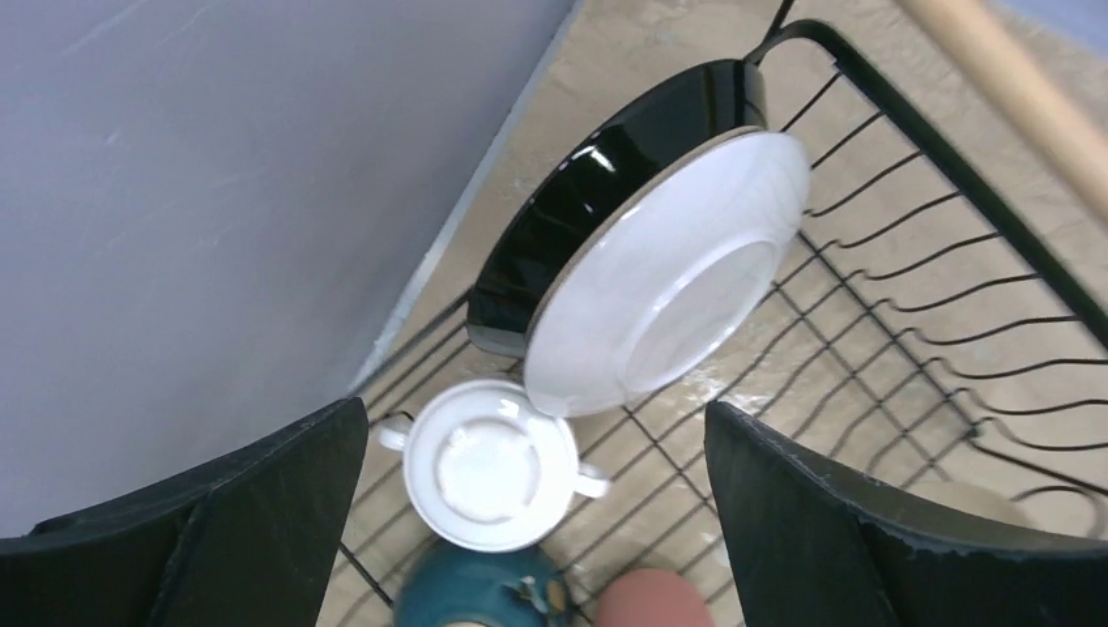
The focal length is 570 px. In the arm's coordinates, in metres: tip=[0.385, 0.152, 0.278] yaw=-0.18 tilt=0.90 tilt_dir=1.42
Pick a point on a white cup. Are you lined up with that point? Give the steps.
White cup: at (494, 469)
Spot straight below the gripper: (554, 381)
Error right in the image ≈ -0.038 m
Error up in the image ≈ -0.056 m
Image right, in the arm's axes = (cos(yaw), sin(yaw)) = (cos(-0.18), sin(-0.18)) = (0.984, -0.179)
Image up, in the arm's axes = (-sin(yaw), cos(yaw)) = (0.179, 0.984)
Move = error right × image right + error up × image up = -0.038 × (0.984, -0.179) + (-0.056) × (0.179, 0.984) = (-0.047, -0.048) m
Target = tip + move = (0.385, 0.152) + (-0.047, -0.048) = (0.338, 0.104) m
Length of the move = √((-0.047)² + (-0.048)²) = 0.067 m
Lined up (within 0.02 m)? 0.067 ≥ 0.02, so no
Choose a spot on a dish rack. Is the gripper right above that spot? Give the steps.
Dish rack: at (913, 355)
Spot straight below the gripper: (554, 381)
Error right in the image ≈ 0.252 m
Error up in the image ≈ 0.012 m
Image right, in the arm's axes = (cos(yaw), sin(yaw)) = (cos(-0.18), sin(-0.18)) = (0.984, -0.179)
Image up, in the arm's axes = (-sin(yaw), cos(yaw)) = (0.179, 0.984)
Move = error right × image right + error up × image up = 0.252 × (0.984, -0.179) + 0.012 × (0.179, 0.984) = (0.250, -0.033) m
Target = tip + move = (0.385, 0.152) + (0.250, -0.033) = (0.635, 0.119) m
Length of the move = √(0.250² + (-0.033)²) = 0.252 m
Lined up (within 0.02 m)? 0.252 ≥ 0.02, so no
